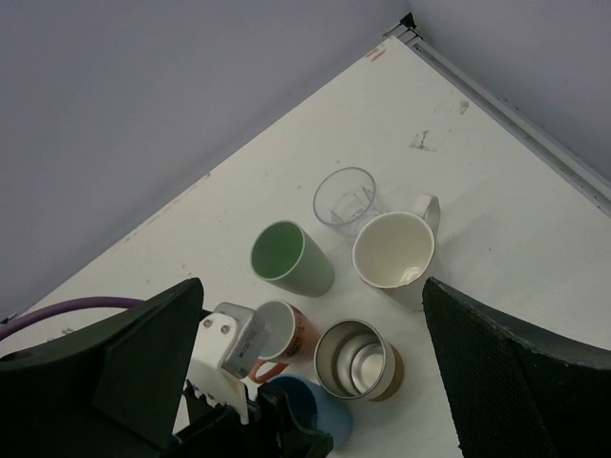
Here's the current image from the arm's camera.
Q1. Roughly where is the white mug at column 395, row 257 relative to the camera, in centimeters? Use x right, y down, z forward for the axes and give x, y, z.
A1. [9.0, 2.4, 41.2]

